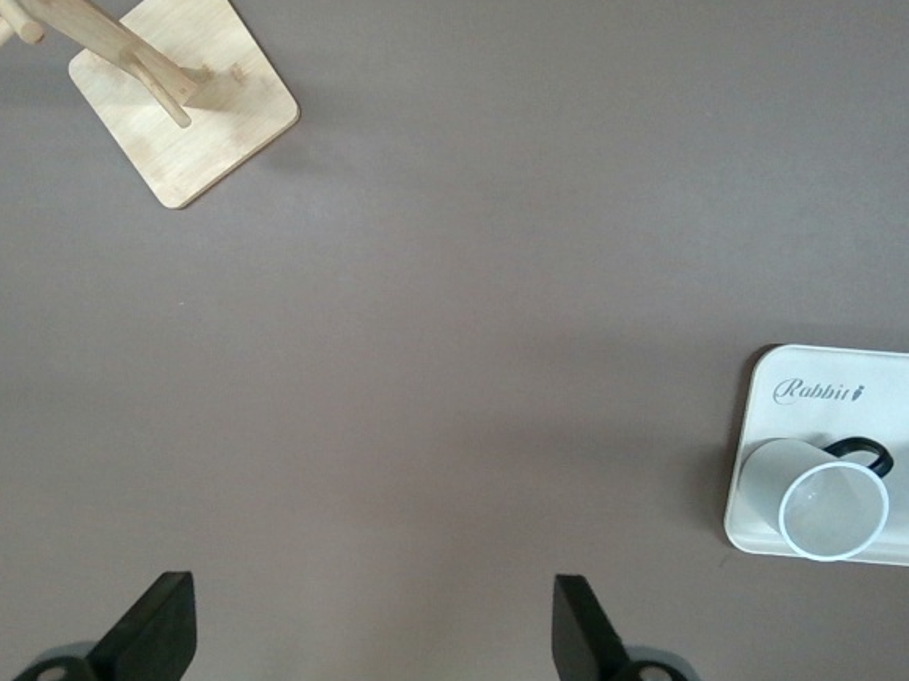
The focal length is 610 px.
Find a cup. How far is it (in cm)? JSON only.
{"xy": [823, 501], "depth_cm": 60.9}
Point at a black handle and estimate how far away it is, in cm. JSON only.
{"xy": [848, 446], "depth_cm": 58.8}
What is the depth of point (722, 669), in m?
0.67
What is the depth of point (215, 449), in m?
0.64
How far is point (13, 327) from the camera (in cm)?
61.9
